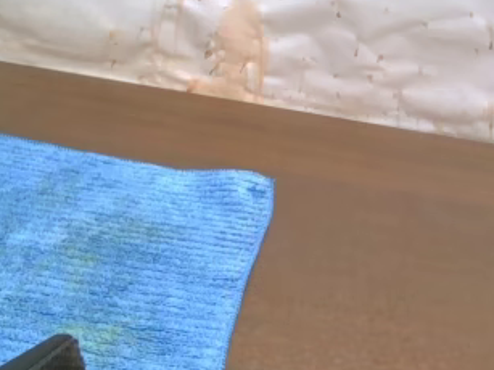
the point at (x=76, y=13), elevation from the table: 7.0 centimetres.
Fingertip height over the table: 17.0 centimetres.
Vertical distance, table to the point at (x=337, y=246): 0.0 centimetres.
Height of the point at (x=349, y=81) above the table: 4.4 centimetres.
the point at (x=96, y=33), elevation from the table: 5.1 centimetres.
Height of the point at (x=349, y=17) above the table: 11.6 centimetres.
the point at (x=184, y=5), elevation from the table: 10.0 centimetres.
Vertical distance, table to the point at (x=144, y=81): 0.0 centimetres.
